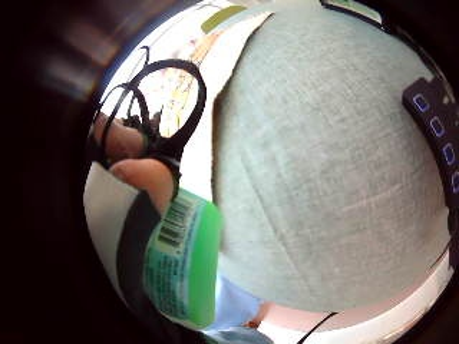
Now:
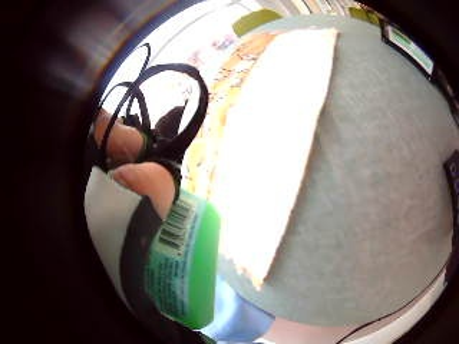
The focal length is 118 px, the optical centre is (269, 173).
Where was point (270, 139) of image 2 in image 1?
[200, 127]
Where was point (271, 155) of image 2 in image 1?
[201, 139]
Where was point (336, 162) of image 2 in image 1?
[238, 132]
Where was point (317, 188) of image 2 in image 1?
[228, 157]
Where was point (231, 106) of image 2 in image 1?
[184, 107]
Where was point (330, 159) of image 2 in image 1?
[234, 130]
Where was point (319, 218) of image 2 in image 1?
[234, 184]
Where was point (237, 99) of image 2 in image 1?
[187, 100]
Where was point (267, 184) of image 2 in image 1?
[201, 161]
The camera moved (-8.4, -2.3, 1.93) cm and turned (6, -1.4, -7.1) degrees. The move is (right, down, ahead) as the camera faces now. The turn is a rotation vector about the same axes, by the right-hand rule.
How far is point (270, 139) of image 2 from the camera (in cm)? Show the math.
Same point in image 1: (200, 127)
Lens distortion: too large to triangulate
Depth by eye ≈ 12.5 cm
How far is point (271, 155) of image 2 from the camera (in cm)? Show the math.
Same point in image 1: (201, 139)
Lens distortion: too large to triangulate
Depth by eye ≈ 12.3 cm
